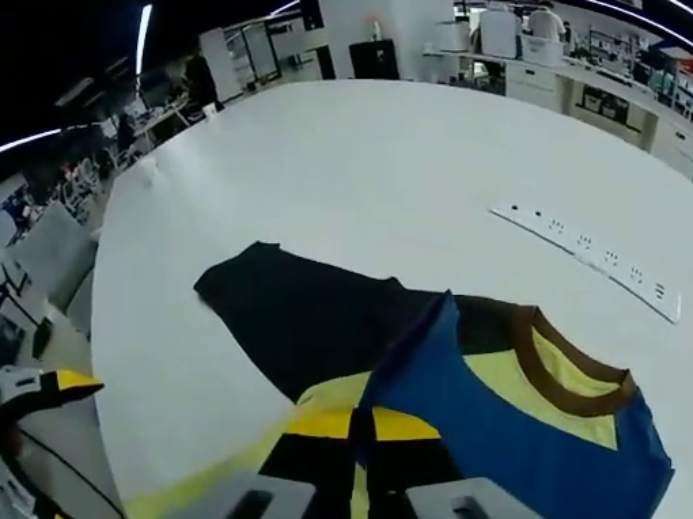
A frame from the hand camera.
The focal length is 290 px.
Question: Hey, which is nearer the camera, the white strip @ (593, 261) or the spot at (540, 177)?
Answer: white strip @ (593, 261)

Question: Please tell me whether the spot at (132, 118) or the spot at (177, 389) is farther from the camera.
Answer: spot at (132, 118)

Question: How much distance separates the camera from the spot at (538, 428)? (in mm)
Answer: 152

